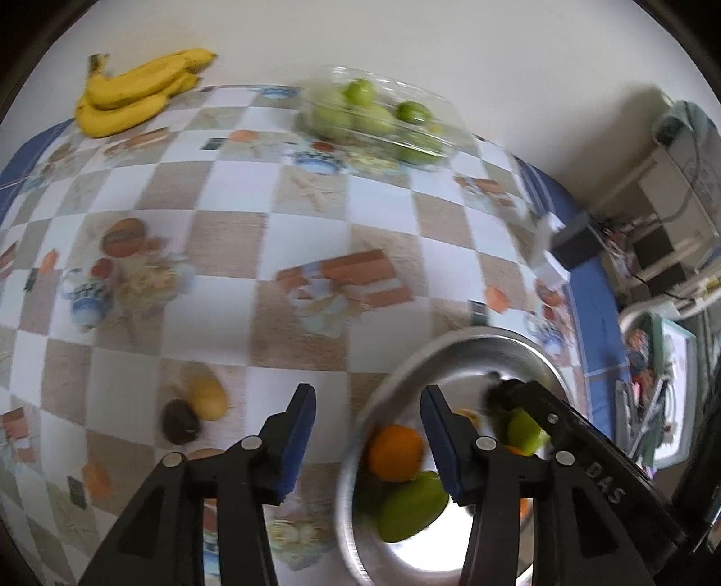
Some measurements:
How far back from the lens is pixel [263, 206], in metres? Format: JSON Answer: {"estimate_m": 0.202}
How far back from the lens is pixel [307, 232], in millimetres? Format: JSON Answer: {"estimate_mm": 206}
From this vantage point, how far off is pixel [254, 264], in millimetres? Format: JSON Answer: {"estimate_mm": 185}
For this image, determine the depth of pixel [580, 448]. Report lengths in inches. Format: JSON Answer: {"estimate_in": 3.1}
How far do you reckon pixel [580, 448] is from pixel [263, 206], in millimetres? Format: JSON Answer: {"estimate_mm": 256}
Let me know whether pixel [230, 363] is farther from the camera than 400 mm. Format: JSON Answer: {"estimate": false}
